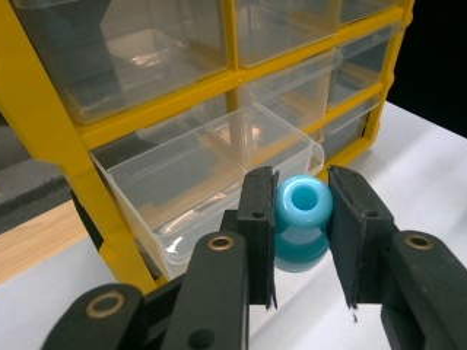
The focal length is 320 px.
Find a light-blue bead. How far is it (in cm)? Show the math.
Position in the image: (304, 200)
Endpoints: (303, 175), (303, 270)
Span in pixels = 270 - 175 = 95 px
Real span: about 2.9 cm
Depth = focal length * real span / span in pixels = 320 * 2.9 / 95 = 9.8 cm
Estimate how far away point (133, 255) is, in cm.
25.4
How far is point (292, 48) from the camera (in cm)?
26.5
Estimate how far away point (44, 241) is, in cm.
40.0
